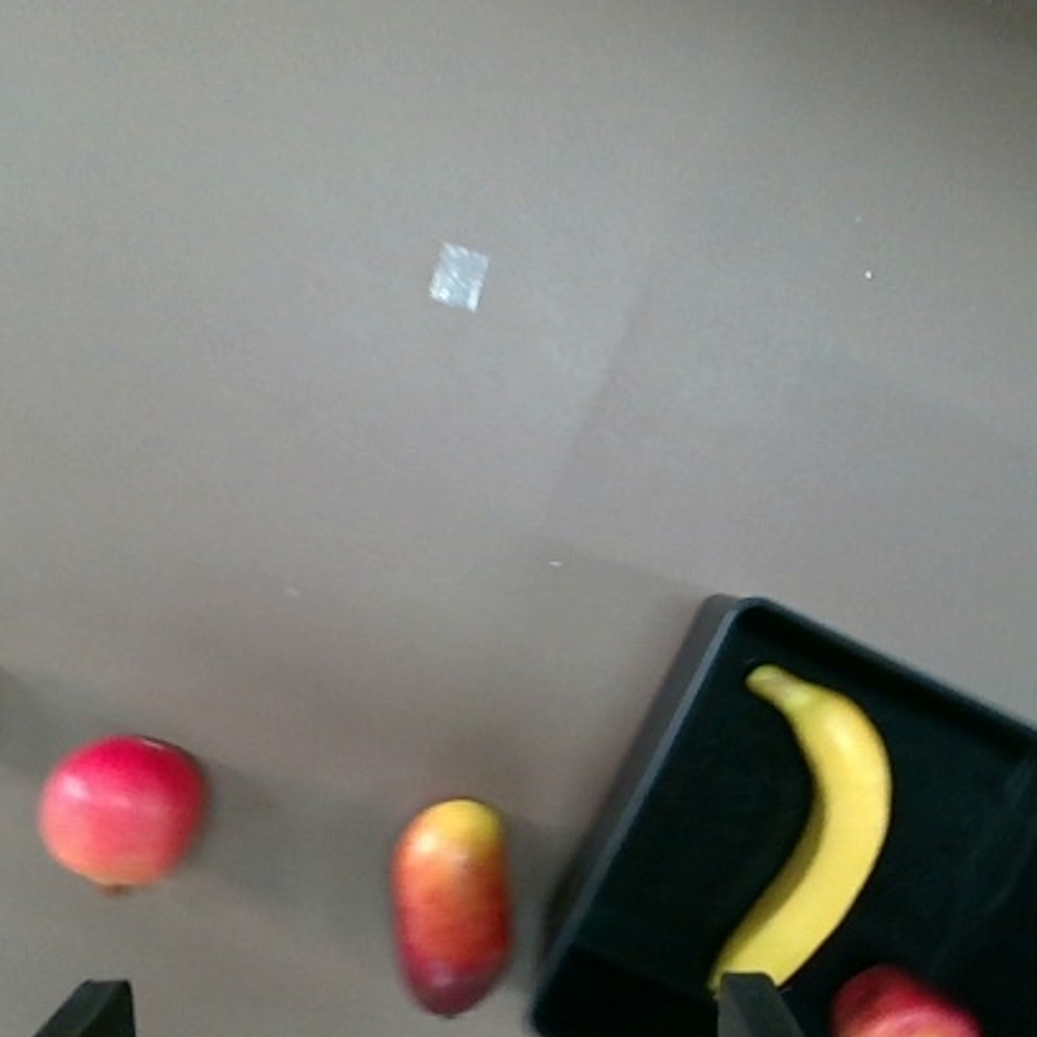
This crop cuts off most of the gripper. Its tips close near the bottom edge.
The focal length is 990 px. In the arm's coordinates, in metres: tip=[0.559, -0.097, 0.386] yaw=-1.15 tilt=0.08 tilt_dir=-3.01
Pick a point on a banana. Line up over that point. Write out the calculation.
Banana: pixel (821, 882)
Spot straight below the gripper: (493, 618)
Offset right in the picture ~ 0.175 m
Offset up in the picture ~ -0.141 m
Picture right, in the arm's axes = (cos(yaw), sin(yaw)) = (cos(-1.15), sin(-1.15)) = (0.408, -0.913)
Picture up, in the arm's axes = (-sin(yaw), cos(yaw)) = (0.913, 0.408)
Move = offset right * picture right + offset up * picture up = 0.175 * (0.408, -0.913) + (-0.141) * (0.913, 0.408) = (-0.057, -0.217) m
Goal = tip + move = (0.559, -0.097) + (-0.057, -0.217) = (0.502, -0.314) m
Distance to move = sqrt((-0.057)**2 + (-0.217)**2) = 0.224 m
Lined up to begin with (within 0.02 m)? 0.224 >= 0.02, so no
